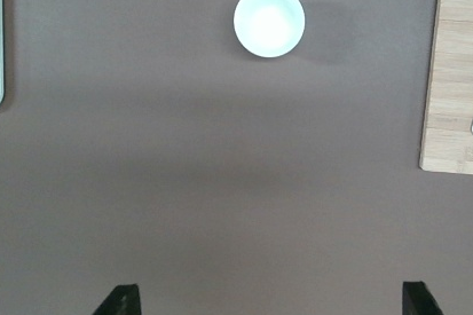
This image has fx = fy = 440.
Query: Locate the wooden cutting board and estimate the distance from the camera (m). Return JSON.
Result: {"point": [457, 80], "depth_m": 0.54}
